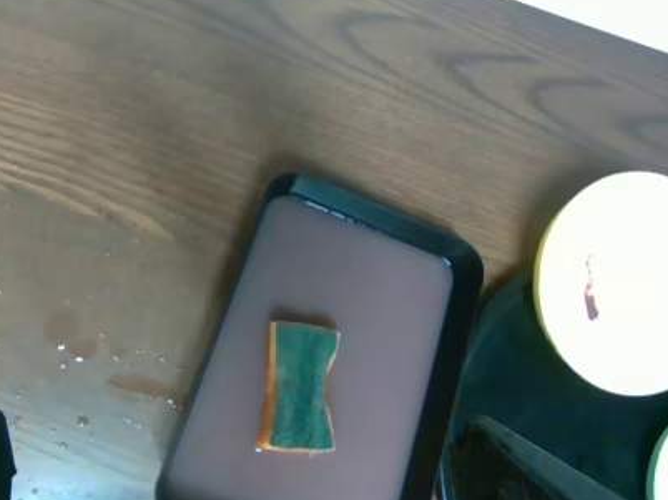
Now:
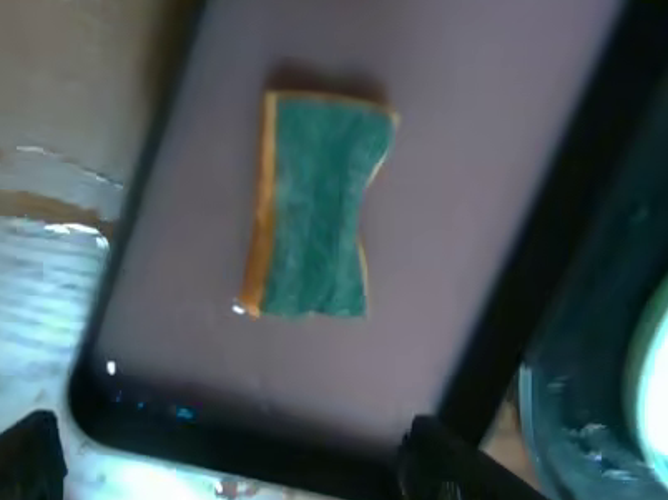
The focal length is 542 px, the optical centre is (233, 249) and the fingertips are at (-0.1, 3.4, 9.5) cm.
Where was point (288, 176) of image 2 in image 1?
[283, 365]
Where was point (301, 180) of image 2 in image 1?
[290, 366]
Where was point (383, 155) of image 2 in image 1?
[333, 353]
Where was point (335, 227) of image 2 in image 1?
[310, 393]
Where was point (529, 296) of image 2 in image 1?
[434, 440]
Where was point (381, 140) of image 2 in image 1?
[331, 345]
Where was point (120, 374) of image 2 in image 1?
[186, 494]
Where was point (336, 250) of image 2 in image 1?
[312, 406]
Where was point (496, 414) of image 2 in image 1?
out of view
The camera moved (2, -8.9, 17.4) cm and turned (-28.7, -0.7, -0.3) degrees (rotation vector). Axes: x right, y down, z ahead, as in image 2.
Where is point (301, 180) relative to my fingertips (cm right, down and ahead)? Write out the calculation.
Same point in image 1: (290, 366)
Lens distortion: small
Without the rotation = (290, 366) rotated by (28.7, 0.7, 0.3) degrees = (298, 89)
Shift in y = 89 - 180 = -91 px
Pixels from centre = 89 - 249 = -160 px
Depth = (focal length * move down - pixels from centre * move ahead) / shift = (542 * (-8.9) - (-160) * 17.4) / (-91) = (-4823.8 - (-2784)) / (-91) = -2039.8 / (-91) = 22.4 cm
Right of the camera = (x - centre x) * depth / focal length = (301 - 233) * 22.4 / 542 = 2.8 cm
Down from the camera = (y - centre y) * depth / focal length = (180 - 249) * 22.4 / 542 = -2.9 cm
Offset = (right, down, depth) - fingertips = (2.8, -2.9, 22.4) - (-0.1, 3.4, 9.5) = (2.9, -6.3, 12.9) cm
Between the fingers? no
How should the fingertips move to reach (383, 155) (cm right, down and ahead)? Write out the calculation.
Same point in image 1: (333, 353)
Lens distortion: small
Without the rotation = (333, 353) rotated by (28.7, 0.7, 0.3) degrees = (343, 75)
Shift in y = 75 - 155 = -80 px
Pixels from centre = 75 - 249 = -174 px
Depth = (focal length * move down - pixels from centre * move ahead) / shift = (542 * (-8.9) - (-174) * 17.4) / (-80) = (-4823.8 - (-3027.6)) / (-80) = -1796.2 / (-80) = 22.5 cm
Right of the camera = (x - centre x) * depth / focal length = (383 - 233) * 22.5 / 542 = 6.2 cm
Down from the camera = (y - centre y) * depth / focal length = (155 - 249) * 22.5 / 542 = -3.9 cm
Offset = (right, down, depth) - fingertips = (6.2, -3.9, 22.5) - (-0.1, 3.4, 9.5) = (6.3, -7.3, 13.0) cm
Between the fingers? no
